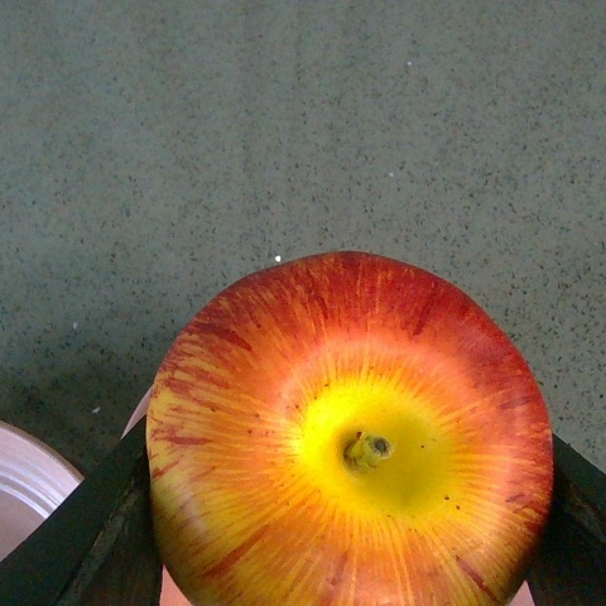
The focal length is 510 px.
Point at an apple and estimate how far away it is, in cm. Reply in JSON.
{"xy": [349, 436], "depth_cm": 7.7}
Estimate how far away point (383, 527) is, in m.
0.070
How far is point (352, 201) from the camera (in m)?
0.288
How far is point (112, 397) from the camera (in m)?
0.224
